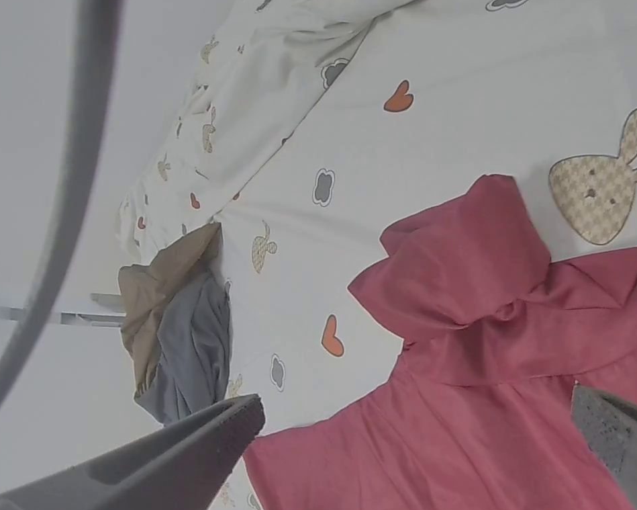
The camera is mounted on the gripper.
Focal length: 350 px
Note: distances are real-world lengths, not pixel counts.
**Question:** Say how far pixel (386, 465) is from pixel (173, 489). Tell me briefly.
**Answer:** roughly 0.263 meters

**Question:** Quick one: pixel (535, 361) or pixel (173, 489), which is farther out from the camera? Tell me briefly.
**Answer:** Pixel (535, 361), by depth.

**Question:** Depth of pixel (179, 280) from the viewer? Answer in a sentence.
**Answer:** It's 0.682 meters away.

**Question:** How far is it from pixel (430, 44) over to pixel (535, 361)? Tell me briefly.
**Answer:** About 0.281 meters, straight-line.

